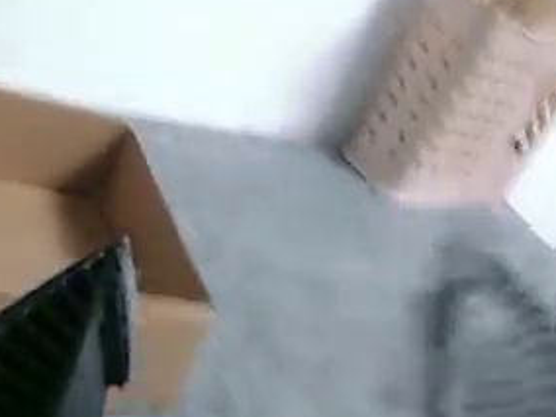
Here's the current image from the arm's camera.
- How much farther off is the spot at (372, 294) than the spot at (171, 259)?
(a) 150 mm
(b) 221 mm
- a
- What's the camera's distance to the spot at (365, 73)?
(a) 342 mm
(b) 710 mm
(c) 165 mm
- b
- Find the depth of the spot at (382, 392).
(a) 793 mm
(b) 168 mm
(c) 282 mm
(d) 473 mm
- d
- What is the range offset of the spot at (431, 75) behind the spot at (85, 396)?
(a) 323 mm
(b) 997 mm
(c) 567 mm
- c
